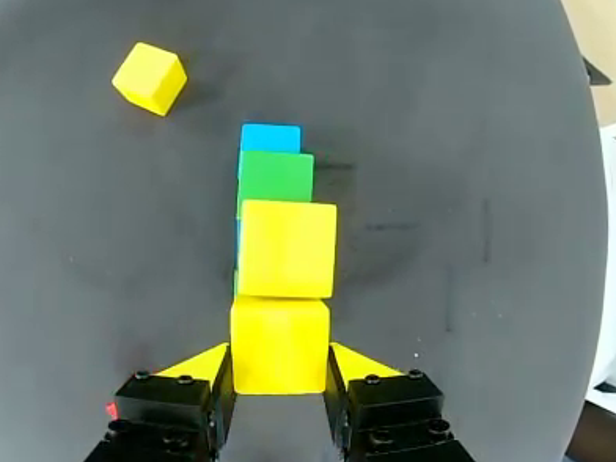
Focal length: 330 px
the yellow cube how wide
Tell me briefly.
About 30 millimetres across.
